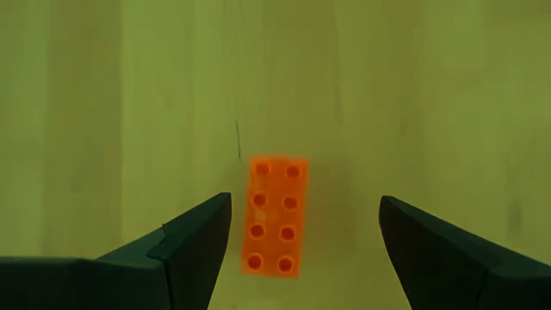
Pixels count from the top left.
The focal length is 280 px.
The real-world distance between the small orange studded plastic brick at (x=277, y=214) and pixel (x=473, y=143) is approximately 13.5 cm.
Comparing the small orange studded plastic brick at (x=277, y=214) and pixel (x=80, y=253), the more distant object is pixel (x=80, y=253).
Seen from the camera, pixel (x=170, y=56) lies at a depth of 18.6 cm.
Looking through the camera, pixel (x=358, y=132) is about 17.9 cm away.
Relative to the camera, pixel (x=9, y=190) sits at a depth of 17.8 cm.
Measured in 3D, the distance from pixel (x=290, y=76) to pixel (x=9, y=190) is 19.6 cm.
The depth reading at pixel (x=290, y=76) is 18.3 cm.
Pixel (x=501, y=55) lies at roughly 18.3 cm from the camera.
